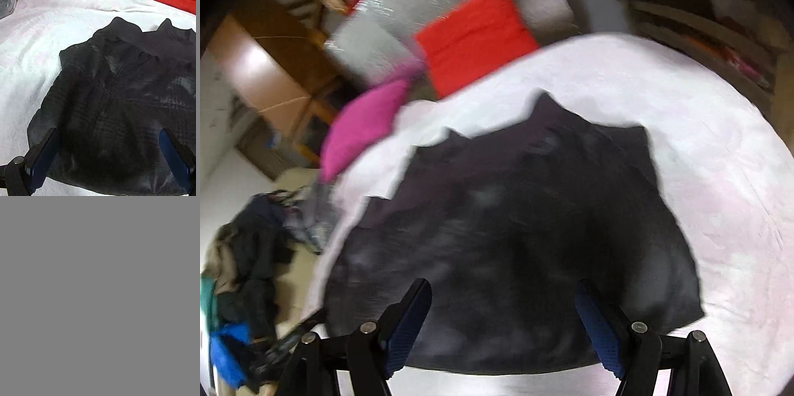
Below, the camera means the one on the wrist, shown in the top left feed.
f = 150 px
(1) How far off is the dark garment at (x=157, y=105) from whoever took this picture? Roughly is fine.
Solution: Roughly 16 cm
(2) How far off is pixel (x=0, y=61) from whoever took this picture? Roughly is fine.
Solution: Roughly 26 cm
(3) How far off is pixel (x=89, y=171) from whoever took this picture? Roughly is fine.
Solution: Roughly 12 cm
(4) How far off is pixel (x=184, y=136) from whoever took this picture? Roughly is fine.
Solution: Roughly 13 cm
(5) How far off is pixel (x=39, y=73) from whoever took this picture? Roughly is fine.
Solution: Roughly 25 cm
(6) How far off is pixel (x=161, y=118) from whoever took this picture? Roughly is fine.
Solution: Roughly 15 cm
